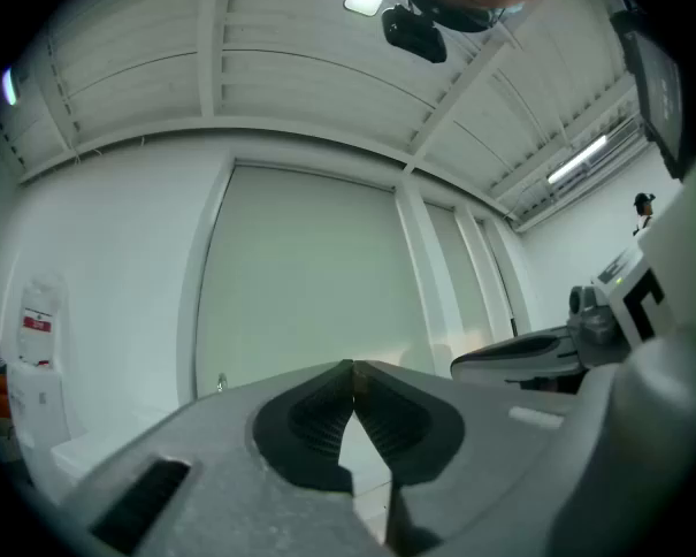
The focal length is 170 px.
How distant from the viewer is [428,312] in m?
1.300

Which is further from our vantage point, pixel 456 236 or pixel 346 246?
pixel 456 236

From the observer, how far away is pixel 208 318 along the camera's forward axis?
0.785 meters

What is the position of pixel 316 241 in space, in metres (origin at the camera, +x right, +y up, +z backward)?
(-0.216, 0.259, -1.178)

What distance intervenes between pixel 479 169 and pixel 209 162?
297.6cm

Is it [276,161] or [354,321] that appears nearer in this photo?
[354,321]

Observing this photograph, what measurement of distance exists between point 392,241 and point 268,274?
1017mm

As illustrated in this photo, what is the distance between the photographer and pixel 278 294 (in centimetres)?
96.9

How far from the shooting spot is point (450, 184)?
6.421 ft

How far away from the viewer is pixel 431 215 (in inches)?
72.89

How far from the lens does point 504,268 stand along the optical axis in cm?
207.9

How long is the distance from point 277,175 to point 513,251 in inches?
135.55

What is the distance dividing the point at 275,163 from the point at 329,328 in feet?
4.600

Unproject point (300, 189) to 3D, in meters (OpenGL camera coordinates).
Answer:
(-0.385, 0.722, -1.294)

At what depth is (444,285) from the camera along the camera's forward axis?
1.290m

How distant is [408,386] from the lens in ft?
0.209

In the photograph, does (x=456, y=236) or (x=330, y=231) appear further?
(x=456, y=236)
